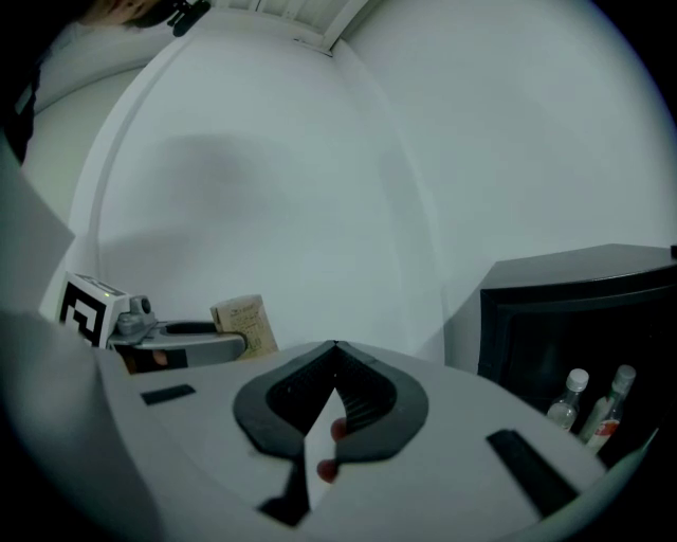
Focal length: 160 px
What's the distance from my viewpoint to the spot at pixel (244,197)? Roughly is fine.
0.35 m

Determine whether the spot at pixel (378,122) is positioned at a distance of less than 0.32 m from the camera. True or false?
False

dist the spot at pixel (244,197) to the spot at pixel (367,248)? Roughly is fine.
0.40 m

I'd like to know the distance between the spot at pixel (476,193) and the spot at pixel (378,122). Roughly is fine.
0.52 m

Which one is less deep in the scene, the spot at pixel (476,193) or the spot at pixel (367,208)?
The spot at pixel (476,193)

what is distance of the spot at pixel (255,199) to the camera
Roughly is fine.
0.37 m

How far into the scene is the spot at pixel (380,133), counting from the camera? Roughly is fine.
0.57 m

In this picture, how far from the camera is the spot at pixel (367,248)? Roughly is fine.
0.54 m

